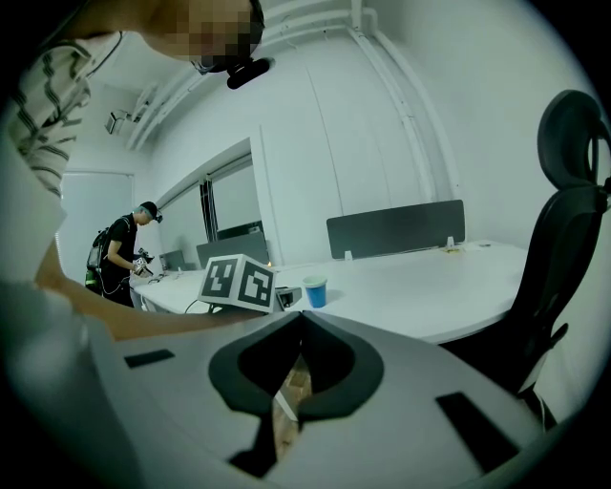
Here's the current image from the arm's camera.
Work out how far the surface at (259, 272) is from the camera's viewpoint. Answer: The camera is separated from the surface at (259, 272) by 19.3 cm.
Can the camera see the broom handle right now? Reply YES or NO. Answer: NO.
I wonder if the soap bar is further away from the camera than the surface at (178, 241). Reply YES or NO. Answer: I don't see any soap bar in this image.
